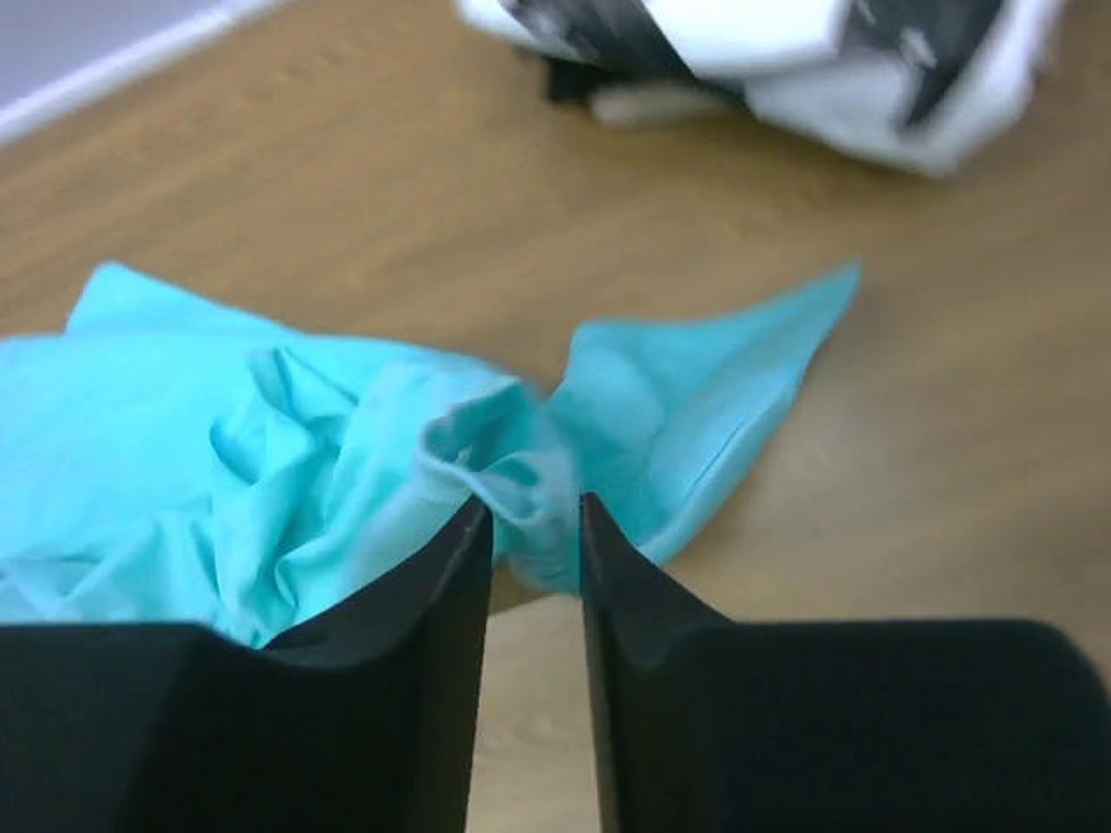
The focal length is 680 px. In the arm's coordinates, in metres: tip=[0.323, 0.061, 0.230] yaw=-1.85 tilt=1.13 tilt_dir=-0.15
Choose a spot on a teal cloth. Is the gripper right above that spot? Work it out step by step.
Teal cloth: pixel (221, 467)
Spot straight below the gripper: (658, 552)
Gap right in the picture ≈ -0.250 m
Gap up in the picture ≈ 0.052 m
Picture right, in the arm's axes = (cos(yaw), sin(yaw)) = (cos(-1.85), sin(-1.85)) = (-0.276, -0.961)
Picture up, in the arm's axes = (-sin(yaw), cos(yaw)) = (0.961, -0.276)
Move = gap right × picture right + gap up × picture up = -0.250 × (-0.276, -0.961) + 0.052 × (0.961, -0.276) = (0.119, 0.226) m
New position = tip + move = (0.323, 0.061) + (0.119, 0.226) = (0.442, 0.287) m
Distance to move = √(0.119² + 0.226²) = 0.255 m
Lined up (within 0.02 m)? 0.255 ≥ 0.02, so no
